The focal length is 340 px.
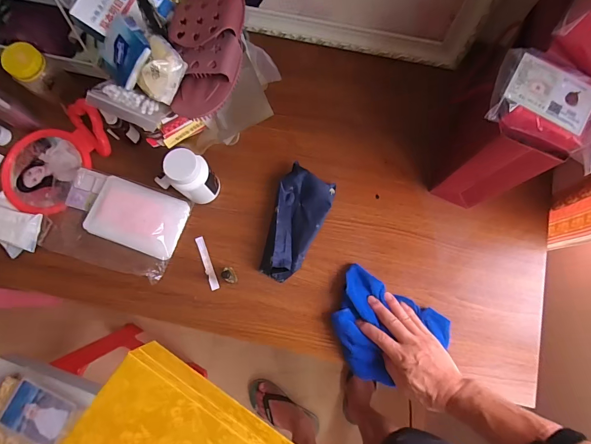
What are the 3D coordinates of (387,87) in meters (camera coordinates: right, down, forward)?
(0.158, -0.229, 0.582)

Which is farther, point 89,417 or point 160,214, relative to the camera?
point 160,214

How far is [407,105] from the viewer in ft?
1.851

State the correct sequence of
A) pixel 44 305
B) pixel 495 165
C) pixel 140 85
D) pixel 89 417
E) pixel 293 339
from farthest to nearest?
pixel 44 305
pixel 293 339
pixel 495 165
pixel 140 85
pixel 89 417

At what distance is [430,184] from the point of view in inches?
21.94

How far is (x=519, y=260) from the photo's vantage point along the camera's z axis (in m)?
0.543

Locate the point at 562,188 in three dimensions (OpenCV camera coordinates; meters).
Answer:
(0.433, -0.055, 0.552)

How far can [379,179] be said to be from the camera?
57.4 centimetres

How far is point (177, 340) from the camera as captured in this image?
1222 millimetres

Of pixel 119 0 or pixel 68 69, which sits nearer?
pixel 119 0

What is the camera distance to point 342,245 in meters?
0.554

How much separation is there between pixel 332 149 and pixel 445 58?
25.4cm

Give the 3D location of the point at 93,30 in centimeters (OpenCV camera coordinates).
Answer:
(-23.5, -22.3, 39.6)

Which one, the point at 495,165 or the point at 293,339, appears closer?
the point at 495,165

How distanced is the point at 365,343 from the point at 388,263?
0.435 feet

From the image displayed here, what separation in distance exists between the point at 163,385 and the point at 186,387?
0.076 feet

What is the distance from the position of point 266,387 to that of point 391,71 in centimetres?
103.9

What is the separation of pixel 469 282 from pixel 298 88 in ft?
1.410

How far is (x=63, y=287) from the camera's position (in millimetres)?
571

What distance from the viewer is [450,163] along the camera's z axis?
0.543 metres

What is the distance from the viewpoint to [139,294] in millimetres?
552

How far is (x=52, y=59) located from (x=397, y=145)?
1.889 feet

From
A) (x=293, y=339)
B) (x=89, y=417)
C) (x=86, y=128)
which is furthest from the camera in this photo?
(x=86, y=128)
